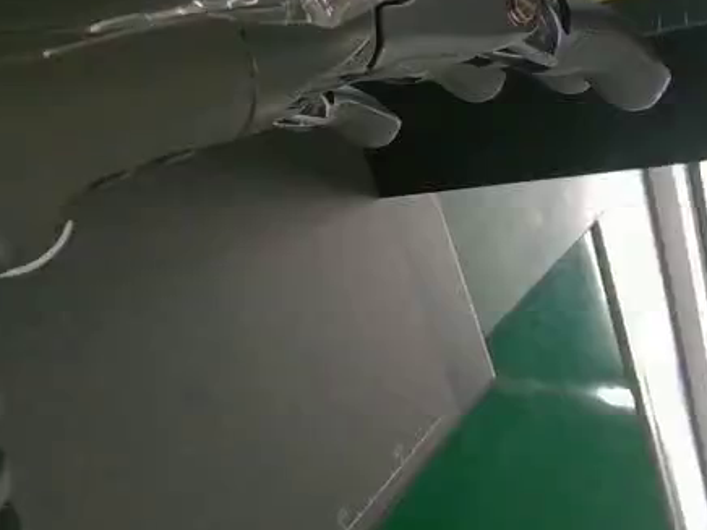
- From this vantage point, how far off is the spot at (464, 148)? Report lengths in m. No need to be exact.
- approx. 0.31 m
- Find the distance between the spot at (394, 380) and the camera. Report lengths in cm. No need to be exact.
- approx. 37 cm
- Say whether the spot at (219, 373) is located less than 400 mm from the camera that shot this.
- yes
